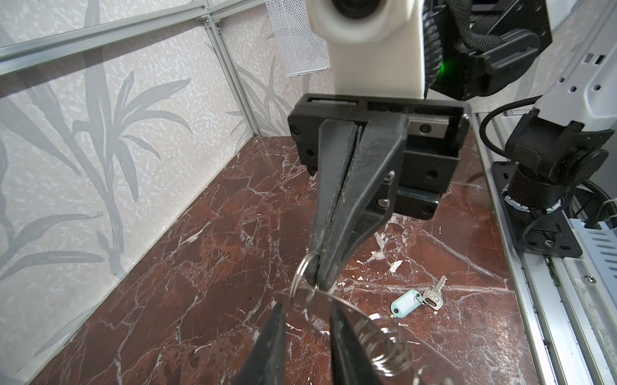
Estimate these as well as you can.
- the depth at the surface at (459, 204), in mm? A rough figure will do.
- approximately 410 mm
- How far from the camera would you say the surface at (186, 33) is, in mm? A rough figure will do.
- approximately 622 mm
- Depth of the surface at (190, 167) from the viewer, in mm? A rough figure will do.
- approximately 663 mm
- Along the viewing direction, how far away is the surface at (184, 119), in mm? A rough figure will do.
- approximately 637 mm
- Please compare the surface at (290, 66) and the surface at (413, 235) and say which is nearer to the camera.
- the surface at (413, 235)
